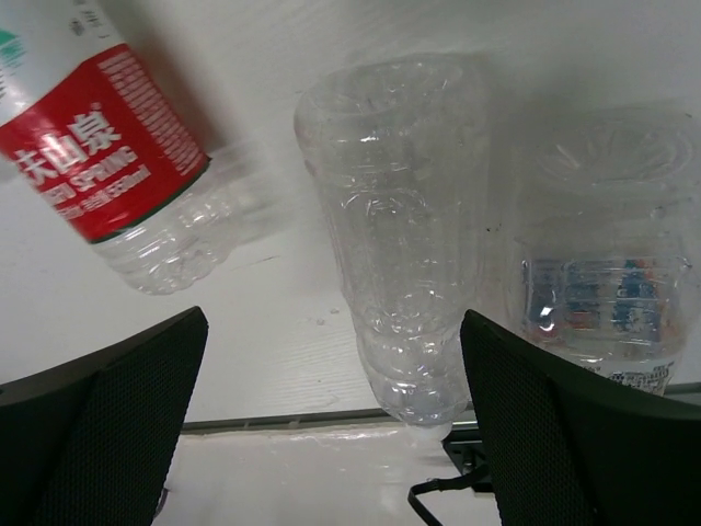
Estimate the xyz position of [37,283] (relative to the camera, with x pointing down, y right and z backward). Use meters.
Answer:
(0.010, -0.224, -0.304)

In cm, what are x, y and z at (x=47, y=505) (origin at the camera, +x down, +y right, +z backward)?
(4.1, -5.3, -7.4)

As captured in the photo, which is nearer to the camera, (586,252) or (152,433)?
(152,433)

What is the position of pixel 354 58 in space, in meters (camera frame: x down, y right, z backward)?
(-0.079, 0.001, -0.161)

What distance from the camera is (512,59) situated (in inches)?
5.92

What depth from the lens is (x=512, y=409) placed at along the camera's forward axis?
101mm

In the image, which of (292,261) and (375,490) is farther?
(375,490)

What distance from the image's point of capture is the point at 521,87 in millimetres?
156

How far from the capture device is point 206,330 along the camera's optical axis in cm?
15.0

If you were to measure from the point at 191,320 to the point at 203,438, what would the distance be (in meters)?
0.342

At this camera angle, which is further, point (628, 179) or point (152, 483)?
point (628, 179)

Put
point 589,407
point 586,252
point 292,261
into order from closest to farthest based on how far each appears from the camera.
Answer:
point 589,407 < point 586,252 < point 292,261

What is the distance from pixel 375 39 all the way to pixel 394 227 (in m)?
0.084

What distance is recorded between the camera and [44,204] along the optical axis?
0.247 metres

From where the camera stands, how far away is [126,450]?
97mm

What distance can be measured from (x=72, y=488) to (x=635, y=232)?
214mm

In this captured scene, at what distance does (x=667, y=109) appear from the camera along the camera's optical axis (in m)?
0.151

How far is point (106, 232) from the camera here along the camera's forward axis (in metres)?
0.166

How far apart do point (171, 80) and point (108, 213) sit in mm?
64

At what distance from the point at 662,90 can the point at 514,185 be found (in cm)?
5.8

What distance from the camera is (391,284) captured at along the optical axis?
0.773 feet

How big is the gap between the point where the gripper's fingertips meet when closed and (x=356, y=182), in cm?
7.4

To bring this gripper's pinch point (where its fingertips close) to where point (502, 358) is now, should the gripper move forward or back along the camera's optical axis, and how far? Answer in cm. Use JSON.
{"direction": "back", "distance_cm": 4.1}

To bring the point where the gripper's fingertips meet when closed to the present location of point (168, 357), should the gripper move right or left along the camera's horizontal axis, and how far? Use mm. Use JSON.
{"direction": "left", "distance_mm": 44}

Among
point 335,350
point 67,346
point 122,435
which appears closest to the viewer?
point 122,435

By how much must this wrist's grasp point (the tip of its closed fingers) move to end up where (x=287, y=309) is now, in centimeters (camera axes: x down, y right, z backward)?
(0.8, -3.3, -11.9)

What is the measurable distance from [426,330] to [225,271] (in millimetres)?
125
